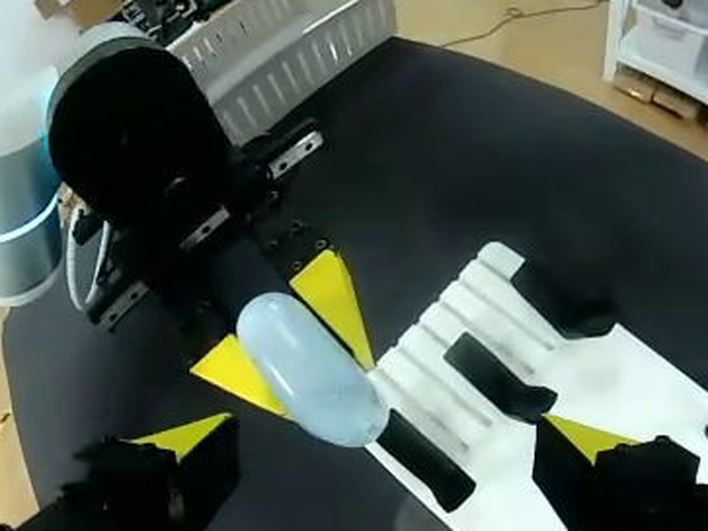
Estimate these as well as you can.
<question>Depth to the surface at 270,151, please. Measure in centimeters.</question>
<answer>17.7</answer>
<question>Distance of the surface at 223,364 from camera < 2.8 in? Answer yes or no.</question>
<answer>no</answer>
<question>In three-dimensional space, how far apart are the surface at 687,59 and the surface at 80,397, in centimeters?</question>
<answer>175.6</answer>
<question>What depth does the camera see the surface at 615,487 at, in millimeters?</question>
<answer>56</answer>
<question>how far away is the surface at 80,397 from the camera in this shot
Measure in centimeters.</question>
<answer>33.3</answer>
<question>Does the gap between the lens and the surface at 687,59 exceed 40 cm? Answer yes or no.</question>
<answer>yes</answer>
